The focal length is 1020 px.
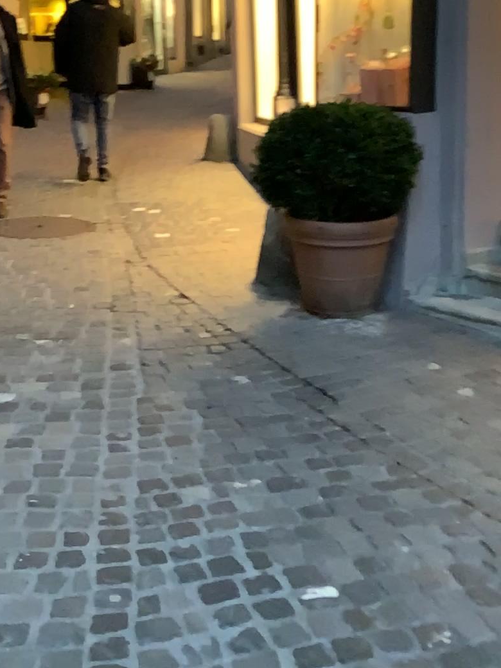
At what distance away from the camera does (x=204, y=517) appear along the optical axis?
2.86 metres

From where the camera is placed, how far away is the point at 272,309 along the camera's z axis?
4846mm

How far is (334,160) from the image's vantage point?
443cm

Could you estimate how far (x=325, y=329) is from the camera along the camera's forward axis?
180 inches

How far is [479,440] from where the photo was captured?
3394 mm

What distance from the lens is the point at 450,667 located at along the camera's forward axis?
2.20 m

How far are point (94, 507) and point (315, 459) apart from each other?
0.73m

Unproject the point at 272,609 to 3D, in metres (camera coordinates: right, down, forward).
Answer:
(0.05, 0.63, 2.41)

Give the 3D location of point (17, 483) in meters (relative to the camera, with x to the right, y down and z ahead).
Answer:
(-0.68, 0.43, 3.05)

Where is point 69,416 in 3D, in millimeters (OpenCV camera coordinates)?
(-615, 277, 3556)

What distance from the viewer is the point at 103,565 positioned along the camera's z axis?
8.54ft

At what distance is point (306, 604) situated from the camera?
243cm

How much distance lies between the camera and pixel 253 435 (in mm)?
3426

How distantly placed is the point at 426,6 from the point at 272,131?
95 centimetres
